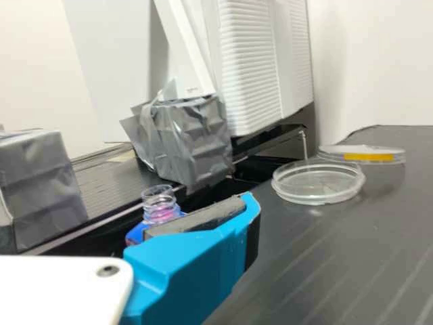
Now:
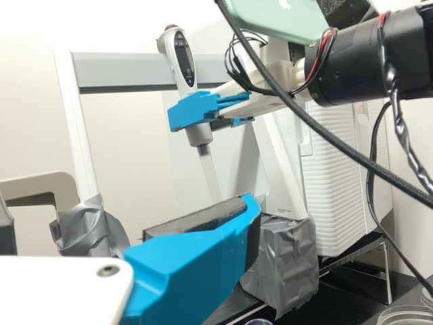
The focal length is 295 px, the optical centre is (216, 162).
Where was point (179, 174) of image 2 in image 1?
[92, 77]
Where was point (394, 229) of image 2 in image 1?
[315, 123]
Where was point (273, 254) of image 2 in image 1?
[179, 130]
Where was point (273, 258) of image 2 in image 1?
[179, 134]
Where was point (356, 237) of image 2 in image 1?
[271, 118]
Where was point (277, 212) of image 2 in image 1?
[186, 93]
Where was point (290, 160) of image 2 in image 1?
[197, 34]
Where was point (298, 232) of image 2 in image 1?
[205, 109]
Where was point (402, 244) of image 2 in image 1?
[322, 135]
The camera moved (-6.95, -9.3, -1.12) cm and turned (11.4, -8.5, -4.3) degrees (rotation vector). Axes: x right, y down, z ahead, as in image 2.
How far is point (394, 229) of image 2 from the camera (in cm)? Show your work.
Match in image 1: (315, 123)
Lens distortion: small
Corrected for the turn = (315, 123) rotated by (-11.4, 8.5, 4.3) degrees = (367, 191)
Parallax in y = 191 - 229 = -38 px
Pixels from centre = 191 - 162 = 29 px
Depth = (focal length * move down - pixels from centre * move ahead) / parallax = (295 * (-9.3) - 29 * (-1.12)) / (-38) = (-2743.5 - (-32.48)) / (-38) = -2711.02 / (-38) = 71.3 cm
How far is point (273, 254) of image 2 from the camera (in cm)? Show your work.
Match in image 1: (179, 130)
Lens distortion: small
Corrected for the turn = (179, 130) rotated by (-11.4, 8.5, 4.3) degrees = (223, 188)
Parallax in y = 188 - 254 = -66 px
Pixels from centre = 188 - 162 = 26 px
Depth = (focal length * move down - pixels from centre * move ahead) / parallax = (295 * (-9.3) - 26 * (-1.12)) / (-66) = (-2743.5 - (-29.12)) / (-66) = -2714.38 / (-66) = 41.1 cm
